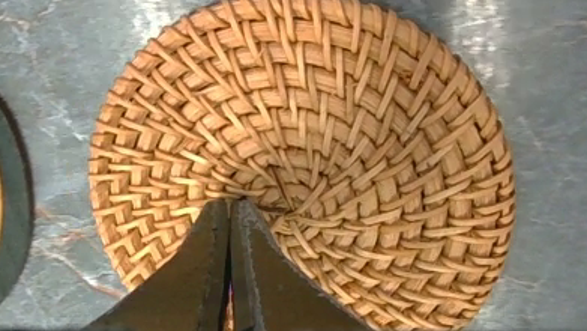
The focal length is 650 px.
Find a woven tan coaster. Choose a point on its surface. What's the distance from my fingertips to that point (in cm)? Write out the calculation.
Where the fingertips would meet: at (231, 215), depth ≈ 14.9 cm
Woven tan coaster: at (326, 116), depth ≈ 14.2 cm
Ahead = object depth − fingertip depth = 14.2 − 14.9 = -0.7 cm
Right of the fingertips ≈ 2.1 cm
Down from the fingertips ≈ -2.2 cm
Total distance = √(ahead² + right² + down²) = √((-0.7)² + 2.1² + (-2.2)²) = 3.1 cm
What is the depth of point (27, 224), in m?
0.17
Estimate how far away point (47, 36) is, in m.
0.16
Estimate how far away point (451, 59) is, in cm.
13.6
